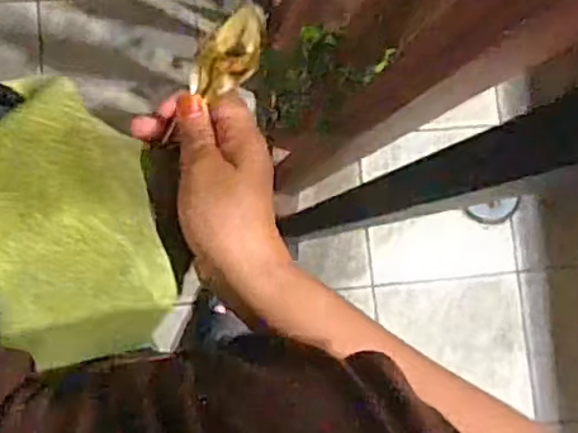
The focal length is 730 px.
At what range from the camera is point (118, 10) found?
4.501ft

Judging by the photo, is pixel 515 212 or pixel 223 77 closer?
pixel 223 77

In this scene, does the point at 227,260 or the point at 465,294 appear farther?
the point at 465,294

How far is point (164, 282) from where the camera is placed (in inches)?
16.27

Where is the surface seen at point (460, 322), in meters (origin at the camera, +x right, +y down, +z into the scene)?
(0.319, 0.197, 1.397)

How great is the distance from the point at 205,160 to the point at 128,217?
0.05 metres

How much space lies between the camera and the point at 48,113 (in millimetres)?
392

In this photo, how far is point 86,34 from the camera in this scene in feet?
4.39

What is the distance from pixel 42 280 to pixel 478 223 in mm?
1143

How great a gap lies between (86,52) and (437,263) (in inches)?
30.30

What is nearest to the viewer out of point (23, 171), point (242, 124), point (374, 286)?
point (23, 171)

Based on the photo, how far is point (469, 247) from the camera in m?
1.40

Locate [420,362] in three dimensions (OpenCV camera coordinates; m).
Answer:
(0.070, 0.078, 0.401)

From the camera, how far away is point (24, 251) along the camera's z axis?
36.2cm

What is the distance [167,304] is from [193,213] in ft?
0.19

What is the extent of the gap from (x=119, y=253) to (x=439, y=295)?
1.07 m

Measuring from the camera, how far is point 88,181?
389 mm

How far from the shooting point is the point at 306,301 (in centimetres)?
39.0

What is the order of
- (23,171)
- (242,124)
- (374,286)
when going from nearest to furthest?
(23,171) < (242,124) < (374,286)

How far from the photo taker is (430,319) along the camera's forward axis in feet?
4.54

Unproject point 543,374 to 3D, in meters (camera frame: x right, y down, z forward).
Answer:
(0.477, 0.296, 1.420)

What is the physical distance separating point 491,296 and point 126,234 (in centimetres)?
112.8

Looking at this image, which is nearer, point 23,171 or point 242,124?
point 23,171
